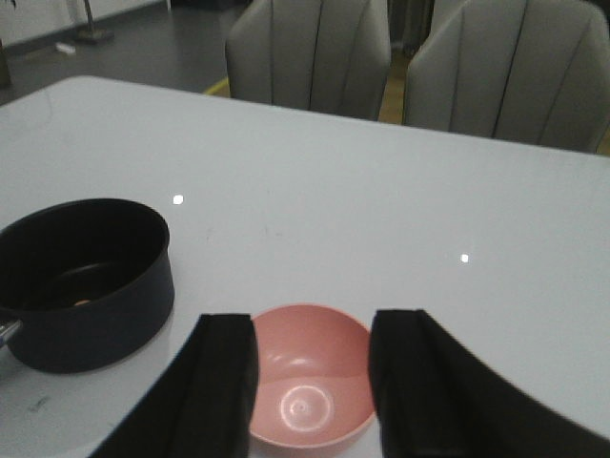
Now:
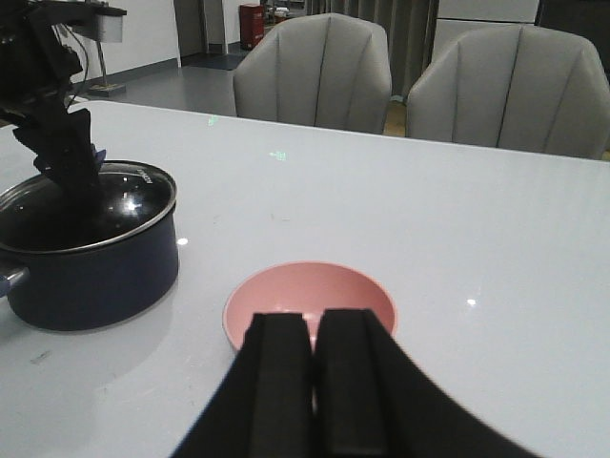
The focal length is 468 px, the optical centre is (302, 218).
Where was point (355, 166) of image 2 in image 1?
[351, 163]
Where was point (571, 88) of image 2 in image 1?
[576, 63]
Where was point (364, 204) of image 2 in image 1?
[360, 212]
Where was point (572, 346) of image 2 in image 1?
[560, 386]
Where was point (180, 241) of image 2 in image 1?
[174, 264]
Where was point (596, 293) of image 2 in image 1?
[587, 321]
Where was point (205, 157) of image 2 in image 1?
[197, 152]
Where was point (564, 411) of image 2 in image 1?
out of view
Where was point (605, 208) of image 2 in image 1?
[603, 215]
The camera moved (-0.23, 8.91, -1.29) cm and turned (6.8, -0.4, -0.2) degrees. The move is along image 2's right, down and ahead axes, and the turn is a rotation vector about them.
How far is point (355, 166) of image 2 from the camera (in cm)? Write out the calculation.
Same point in image 1: (351, 163)
Lens distortion: small
Corrected for the turn = (351, 163) rotated by (-6.8, 0.4, 0.2) degrees = (354, 219)
Disparity in y = 219 − 166 = 53 px
Pixels from centre = 219 − 218 = 1 px
Depth = (focal length × move down − pixels from centre × move ahead) / disparity = (468 × 8.91 − 1 × (-1.29)) / 53 = (4169.88 − (-1.29)) / 53 = 4171.17 / 53 = 78.7 cm
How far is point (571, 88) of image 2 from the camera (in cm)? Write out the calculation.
Same point in image 1: (576, 63)
Lens distortion: small
Corrected for the turn = (576, 63) rotated by (-6.8, 0.4, 0.2) degrees = (572, 123)
Disparity in y = 123 − 88 = 35 px
Pixels from centre = 123 − 218 = -95 px
Depth = (focal length × move down − pixels from centre × move ahead) / disparity = (468 × 8.91 − (-95) × (-1.29)) / 35 = (4169.88 − 122.55) / 35 = 4047.33 / 35 = 115.6 cm
